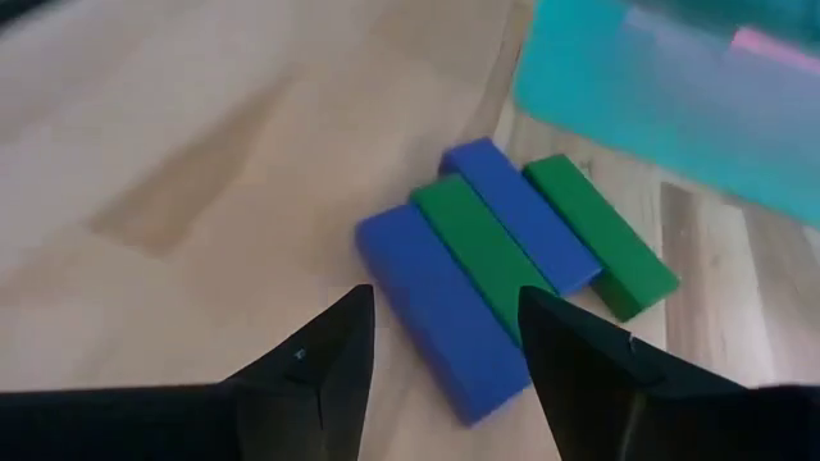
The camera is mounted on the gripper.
<question>Find the offset of the blue block @ (x=470, y=352) from the fingertip point, expressed in the gripper frame. Tell me briefly.</question>
<answer>Move the gripper 6 mm to the right, 25 mm down and 12 mm forward.</answer>
<question>The gripper must shift which way to line up with the green block @ (x=636, y=281), left or right? Tell me briefly.</question>
<answer>Right, as far as I can tell.</answer>
<question>How much reach is still needed along the approach axis to get level with the green block @ (x=636, y=281)? Tell me briefly.</question>
<answer>Estimated 44 mm.</answer>
